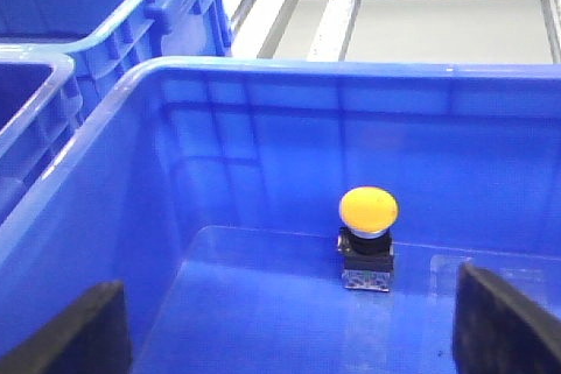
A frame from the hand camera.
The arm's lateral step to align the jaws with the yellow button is 5.5 cm to the right.
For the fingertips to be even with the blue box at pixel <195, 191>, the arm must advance 30.4 cm.
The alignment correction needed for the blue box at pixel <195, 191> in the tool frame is 6.7 cm to the left and 10.4 cm down.
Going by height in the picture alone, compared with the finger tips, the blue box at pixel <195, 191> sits higher.
